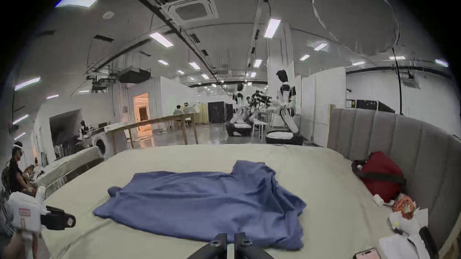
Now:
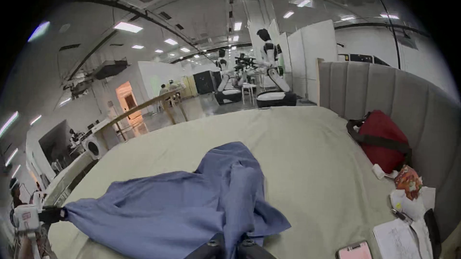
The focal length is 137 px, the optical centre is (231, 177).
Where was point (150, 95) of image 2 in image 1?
[164, 113]
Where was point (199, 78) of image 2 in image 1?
[213, 107]
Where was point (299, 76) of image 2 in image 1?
[307, 119]
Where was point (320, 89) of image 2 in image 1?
[329, 134]
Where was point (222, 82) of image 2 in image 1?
[235, 114]
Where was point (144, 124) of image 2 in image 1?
[152, 139]
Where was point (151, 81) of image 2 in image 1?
[167, 100]
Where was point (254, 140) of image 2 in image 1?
[274, 169]
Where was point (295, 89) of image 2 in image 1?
[302, 131]
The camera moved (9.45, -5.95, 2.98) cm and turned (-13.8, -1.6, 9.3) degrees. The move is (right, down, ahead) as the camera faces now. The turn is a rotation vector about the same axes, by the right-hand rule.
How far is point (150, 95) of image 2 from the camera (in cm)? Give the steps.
Same point in image 1: (164, 113)
Lens distortion: too large to triangulate
Depth by eye ≈ 528.5 cm
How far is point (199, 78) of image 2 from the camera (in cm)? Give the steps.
Same point in image 1: (213, 107)
Lens distortion: too large to triangulate
Depth by eye ≈ 622.6 cm
